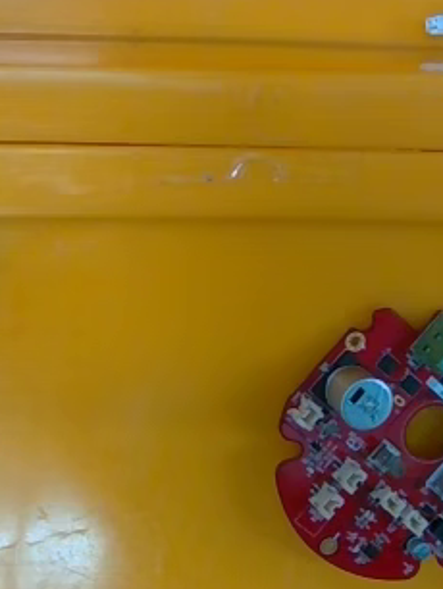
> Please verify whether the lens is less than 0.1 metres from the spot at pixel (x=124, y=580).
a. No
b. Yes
a
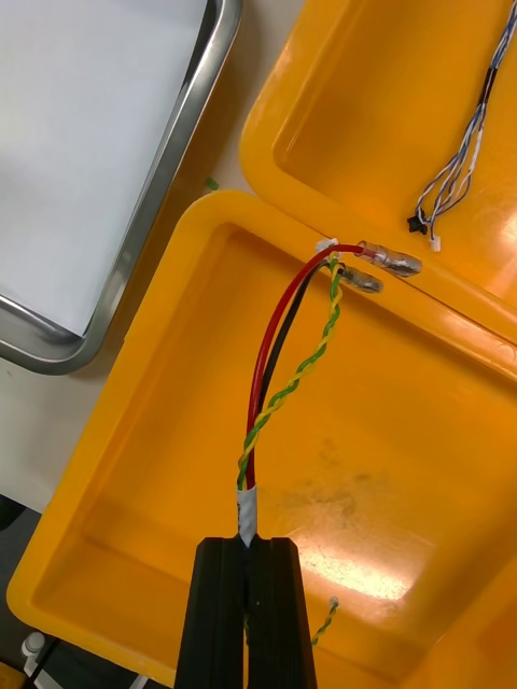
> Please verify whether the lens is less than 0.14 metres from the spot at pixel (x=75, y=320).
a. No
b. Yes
a
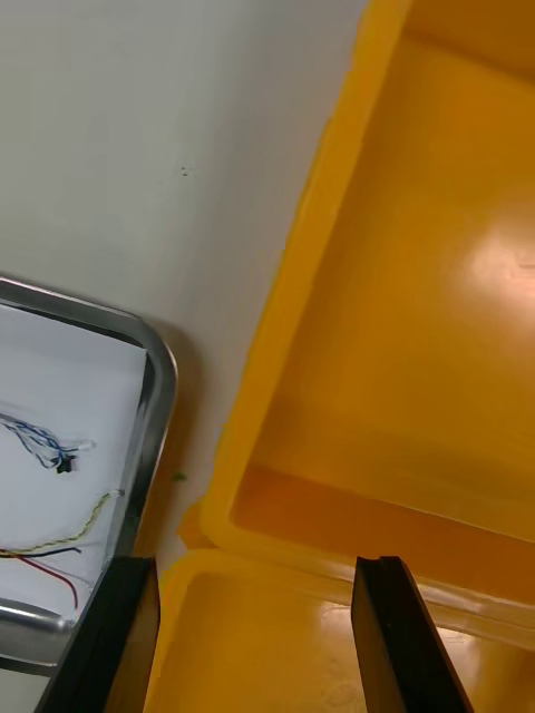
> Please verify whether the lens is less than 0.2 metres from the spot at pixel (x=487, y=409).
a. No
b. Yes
a
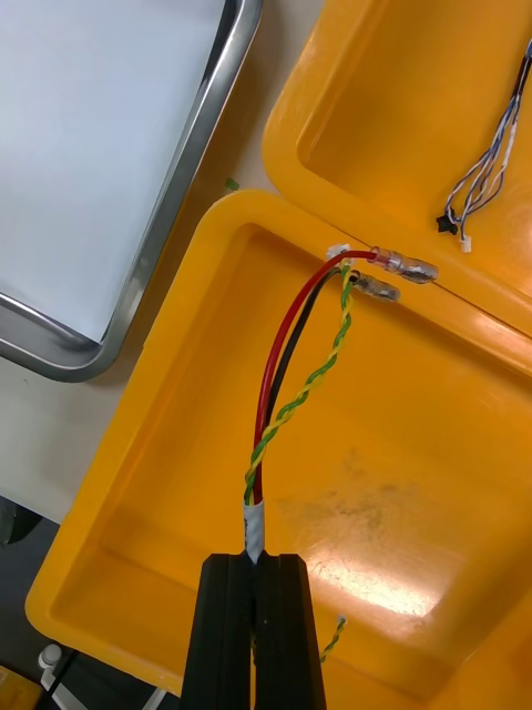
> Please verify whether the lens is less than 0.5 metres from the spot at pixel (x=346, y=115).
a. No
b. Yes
b
